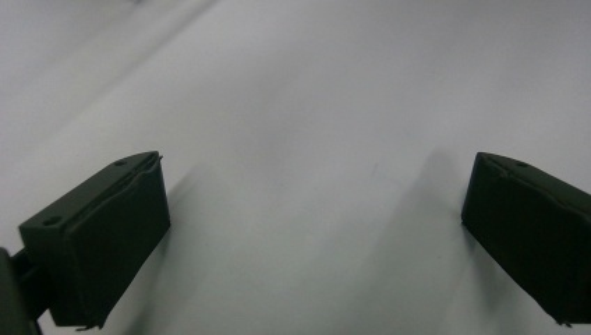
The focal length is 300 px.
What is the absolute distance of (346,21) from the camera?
12.6 centimetres

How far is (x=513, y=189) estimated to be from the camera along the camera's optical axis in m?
0.07

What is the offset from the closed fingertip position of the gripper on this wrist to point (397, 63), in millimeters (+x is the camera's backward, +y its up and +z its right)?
(-5, 47, 30)

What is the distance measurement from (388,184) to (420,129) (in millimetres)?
25

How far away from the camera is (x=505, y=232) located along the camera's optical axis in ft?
0.23

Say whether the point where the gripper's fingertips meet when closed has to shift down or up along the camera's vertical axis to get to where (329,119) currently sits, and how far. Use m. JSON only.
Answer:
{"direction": "up", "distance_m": 0.023}

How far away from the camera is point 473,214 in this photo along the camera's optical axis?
8.1cm

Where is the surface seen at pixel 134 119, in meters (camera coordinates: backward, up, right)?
(-0.106, 0.017, -0.057)

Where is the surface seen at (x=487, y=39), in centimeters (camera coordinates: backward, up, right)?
(-12.3, 5.2, 7.9)

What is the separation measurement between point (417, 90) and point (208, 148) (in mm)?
79

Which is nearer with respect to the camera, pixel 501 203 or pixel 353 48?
pixel 501 203

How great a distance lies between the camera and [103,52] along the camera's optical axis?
119 millimetres

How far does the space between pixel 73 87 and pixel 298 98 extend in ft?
0.28

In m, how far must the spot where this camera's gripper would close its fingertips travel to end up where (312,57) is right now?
0.05

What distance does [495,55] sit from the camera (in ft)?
0.39

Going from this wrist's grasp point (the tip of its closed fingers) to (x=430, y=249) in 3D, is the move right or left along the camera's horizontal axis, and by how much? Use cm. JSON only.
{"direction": "right", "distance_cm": 3.0}

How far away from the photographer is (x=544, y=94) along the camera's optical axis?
0.369 ft

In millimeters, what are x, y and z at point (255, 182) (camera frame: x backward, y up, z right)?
(-97, -5, -12)

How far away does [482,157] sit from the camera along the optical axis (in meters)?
0.08

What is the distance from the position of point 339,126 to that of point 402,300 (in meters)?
0.06

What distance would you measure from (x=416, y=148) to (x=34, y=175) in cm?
12.7

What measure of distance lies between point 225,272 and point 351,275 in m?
0.04

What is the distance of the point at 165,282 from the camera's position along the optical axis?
85 millimetres

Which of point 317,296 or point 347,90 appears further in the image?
point 347,90
